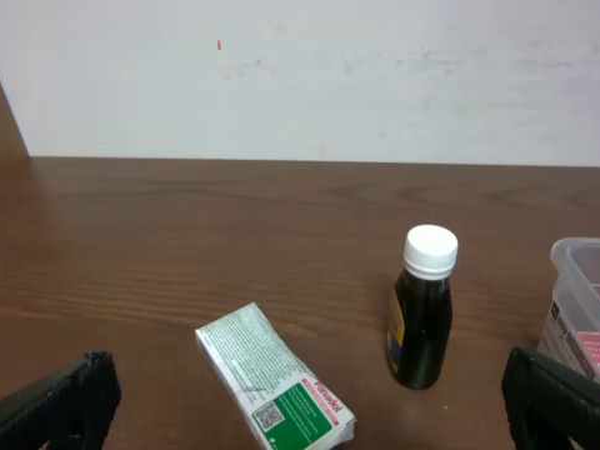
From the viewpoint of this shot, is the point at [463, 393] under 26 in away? yes
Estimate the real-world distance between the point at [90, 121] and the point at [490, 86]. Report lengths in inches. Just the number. 22.9
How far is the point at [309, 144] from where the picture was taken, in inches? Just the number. 23.5
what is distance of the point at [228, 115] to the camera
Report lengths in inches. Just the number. 23.3
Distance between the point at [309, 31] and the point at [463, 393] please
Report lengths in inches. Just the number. 17.5
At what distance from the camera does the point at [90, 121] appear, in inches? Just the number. 24.7
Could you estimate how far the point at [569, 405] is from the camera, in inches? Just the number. 2.6
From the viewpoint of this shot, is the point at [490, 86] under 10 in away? no
